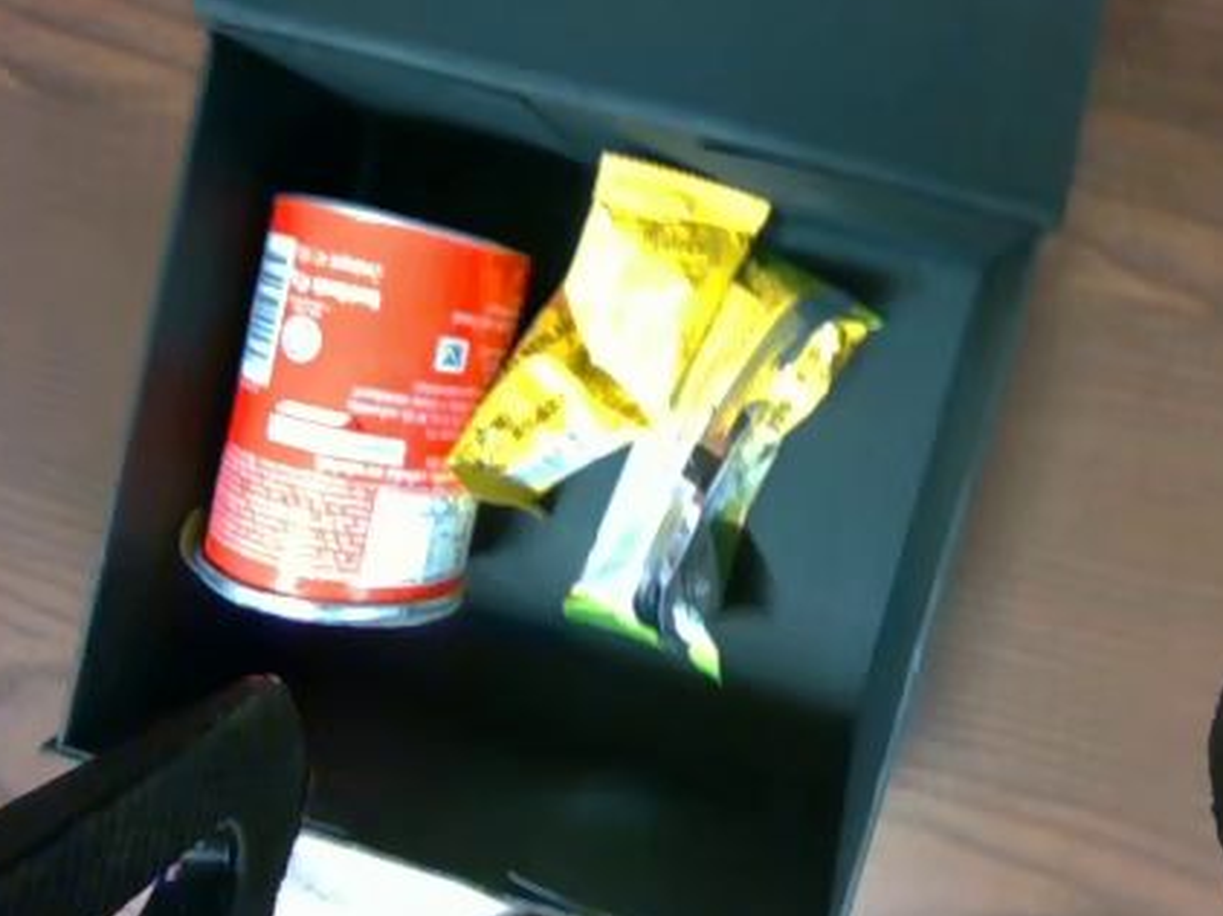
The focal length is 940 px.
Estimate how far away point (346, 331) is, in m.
0.22
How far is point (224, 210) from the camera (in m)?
0.23
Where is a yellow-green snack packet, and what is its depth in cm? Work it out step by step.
Pixel: (607, 352)
Opposite edges: (547, 311), (678, 379)
Span in pixels = √((678 − 547)² + (379 − 311)²) = 148 px
Actual span ≈ 4.1 cm
Depth = focal length × actual span ÷ span in pixels = 940 × 4.1 ÷ 148 = 26.0 cm
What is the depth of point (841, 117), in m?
0.20
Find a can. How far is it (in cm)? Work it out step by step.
Pixel: (386, 305)
Opposite edges: (310, 617), (415, 222)
Span in pixels = √((415 − 310)² + (617 − 222)²) = 409 px
Actual span ≈ 9.9 cm
Depth = focal length × actual span ÷ span in pixels = 940 × 9.9 ÷ 409 = 22.8 cm
